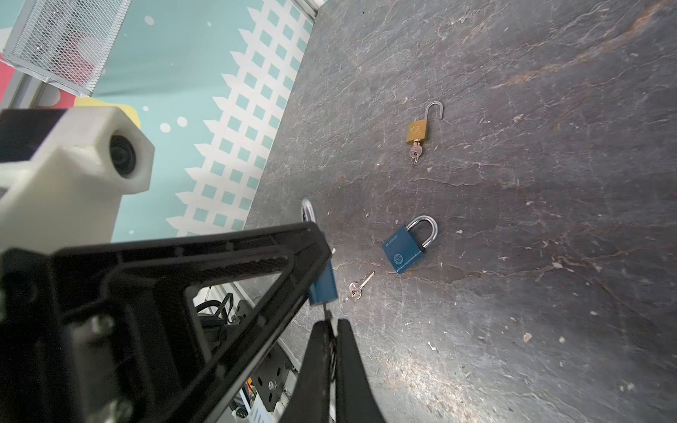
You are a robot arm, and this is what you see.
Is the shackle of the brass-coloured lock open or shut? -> The brass-coloured lock's shackle is open.
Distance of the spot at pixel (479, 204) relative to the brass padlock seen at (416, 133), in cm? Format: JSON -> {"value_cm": 11}
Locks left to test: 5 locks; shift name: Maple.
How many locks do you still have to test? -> I still have 5 locks left to test.
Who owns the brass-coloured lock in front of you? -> Can't tell from the photo.
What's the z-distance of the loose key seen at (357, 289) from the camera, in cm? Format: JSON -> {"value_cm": 29}
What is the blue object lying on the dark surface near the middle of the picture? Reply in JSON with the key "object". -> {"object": "padlock"}
